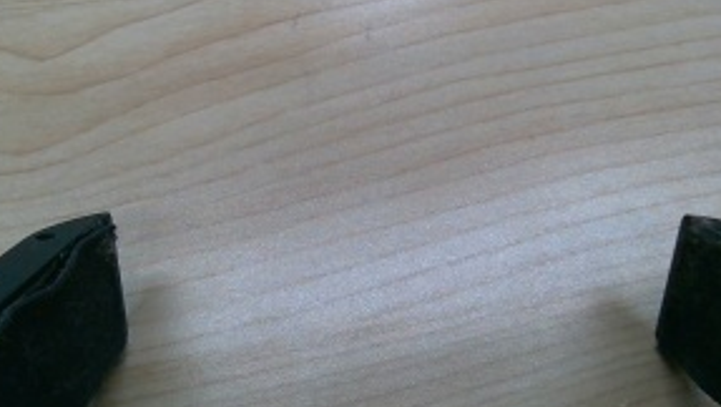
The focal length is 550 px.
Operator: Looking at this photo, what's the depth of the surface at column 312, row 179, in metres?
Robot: about 0.108 metres
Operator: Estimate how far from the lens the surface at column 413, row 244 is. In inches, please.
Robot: about 4.0 inches
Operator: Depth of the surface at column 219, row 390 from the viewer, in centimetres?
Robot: about 8.9 centimetres
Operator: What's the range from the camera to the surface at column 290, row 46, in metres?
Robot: about 0.123 metres
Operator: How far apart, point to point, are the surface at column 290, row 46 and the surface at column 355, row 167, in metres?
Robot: about 0.034 metres
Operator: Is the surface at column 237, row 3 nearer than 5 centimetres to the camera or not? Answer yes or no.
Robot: no
